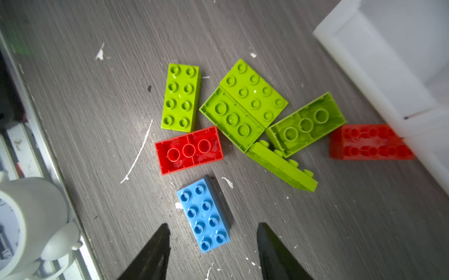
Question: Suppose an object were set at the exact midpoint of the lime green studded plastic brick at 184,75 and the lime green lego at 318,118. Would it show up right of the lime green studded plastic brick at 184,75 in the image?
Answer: Yes.

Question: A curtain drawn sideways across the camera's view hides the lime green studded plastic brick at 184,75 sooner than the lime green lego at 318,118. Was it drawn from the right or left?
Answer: Left.

